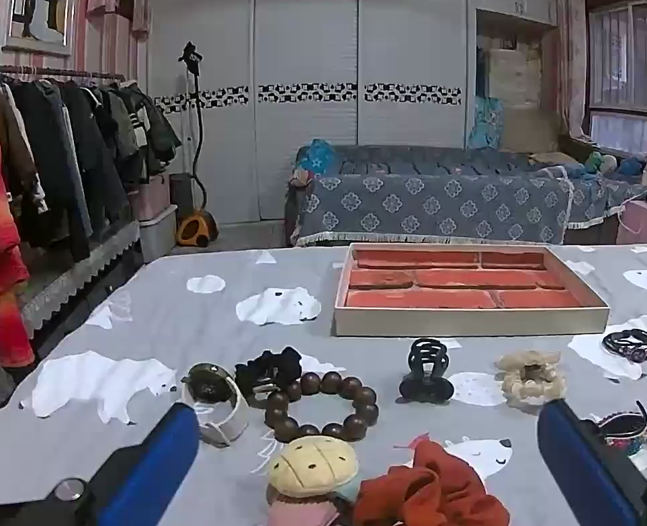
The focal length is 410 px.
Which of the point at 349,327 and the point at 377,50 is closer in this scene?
the point at 349,327

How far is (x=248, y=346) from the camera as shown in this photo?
1.456ft

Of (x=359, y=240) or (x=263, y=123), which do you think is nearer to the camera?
(x=359, y=240)

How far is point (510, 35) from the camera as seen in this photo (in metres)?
3.409

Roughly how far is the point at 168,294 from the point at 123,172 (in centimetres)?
189.3

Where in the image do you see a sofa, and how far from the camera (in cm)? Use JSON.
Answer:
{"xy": [433, 197], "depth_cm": 176.6}

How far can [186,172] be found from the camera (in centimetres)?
346.3

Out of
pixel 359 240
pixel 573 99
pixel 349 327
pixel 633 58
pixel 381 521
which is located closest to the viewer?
pixel 381 521

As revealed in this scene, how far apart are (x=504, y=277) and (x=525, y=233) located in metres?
1.424

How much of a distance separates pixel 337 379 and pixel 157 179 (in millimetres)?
2862

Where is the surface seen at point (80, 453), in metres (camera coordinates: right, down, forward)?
(-0.209, 0.154, 0.277)

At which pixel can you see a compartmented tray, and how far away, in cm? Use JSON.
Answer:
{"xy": [466, 320], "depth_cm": 43.1}

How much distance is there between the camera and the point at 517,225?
1.812 m

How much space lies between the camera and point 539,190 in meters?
1.766

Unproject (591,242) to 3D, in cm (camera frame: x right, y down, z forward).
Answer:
(141.8, -12.6, 187.1)

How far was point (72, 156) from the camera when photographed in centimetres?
154.2

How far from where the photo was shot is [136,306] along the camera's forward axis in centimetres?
52.6

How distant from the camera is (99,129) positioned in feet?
5.602

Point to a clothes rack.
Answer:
[3, 191]

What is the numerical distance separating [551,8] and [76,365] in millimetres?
4568
